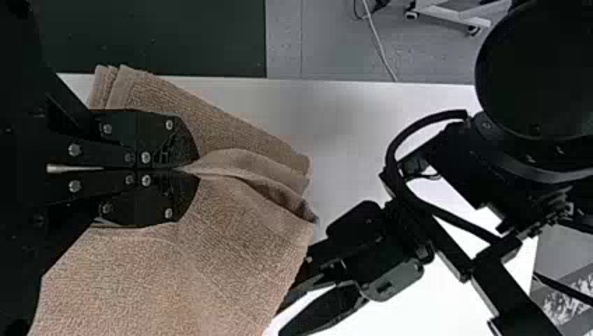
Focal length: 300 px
true distance point column 564, row 282 to point column 164, row 23 - 3551 mm.
point column 311, row 73 range from camera - 1176 mm.
point column 565, row 252 or point column 143, row 51 in front - Point column 143, row 51.
depth of point column 564, row 282 - 2654 mm.
proximity winner point column 164, row 23 vs point column 91, row 81 - Point column 91, row 81.
